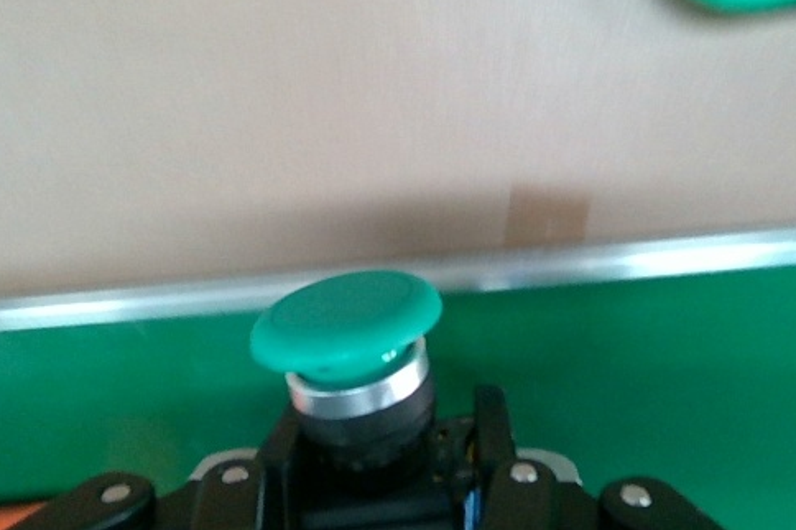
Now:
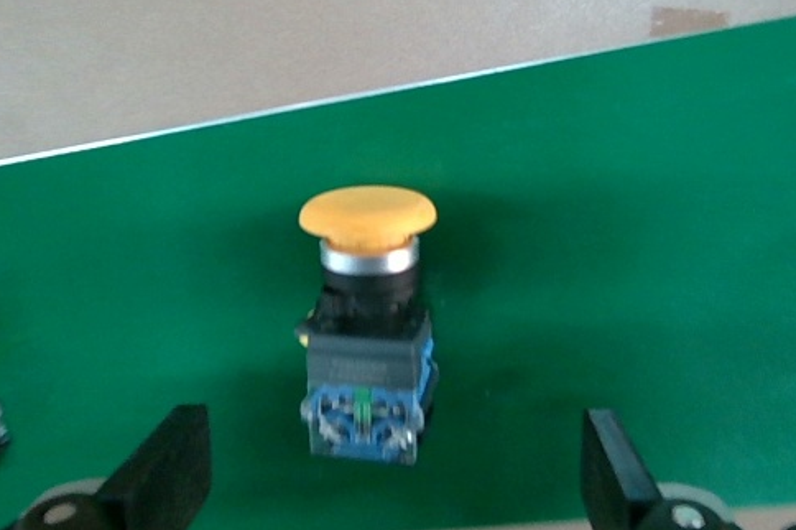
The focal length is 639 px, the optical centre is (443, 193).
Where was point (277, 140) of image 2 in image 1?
[70, 352]
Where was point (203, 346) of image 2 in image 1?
out of view
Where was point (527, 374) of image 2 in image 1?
out of view
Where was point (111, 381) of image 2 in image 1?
out of view
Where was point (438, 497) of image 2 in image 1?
out of view
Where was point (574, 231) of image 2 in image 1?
hidden
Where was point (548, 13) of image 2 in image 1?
[404, 189]
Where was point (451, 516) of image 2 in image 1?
out of view
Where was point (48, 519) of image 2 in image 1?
on the gripper
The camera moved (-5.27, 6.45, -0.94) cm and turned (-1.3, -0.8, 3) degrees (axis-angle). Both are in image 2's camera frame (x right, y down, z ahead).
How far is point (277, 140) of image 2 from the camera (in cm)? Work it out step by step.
In image 1: (70, 352)
Lens distortion: small
Without the rotation = (70, 352) rotated by (1.3, 0.8, -3) degrees = (92, 354)
Parallax in y = 354 - 140 = 214 px
Pixels from centre = 354 - 193 = 161 px
Depth = (focal length * move down - pixels from centre * move ahead) / parallax = (639 * 6.45 - 161 * (-0.94)) / 214 = (4121.55 - (-151.34)) / 214 = 4272.89 / 214 = 20.0 cm
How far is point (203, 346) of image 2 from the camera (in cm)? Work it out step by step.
In image 1: out of view, so can't triangulate
Estimated depth ~ 21.1 cm
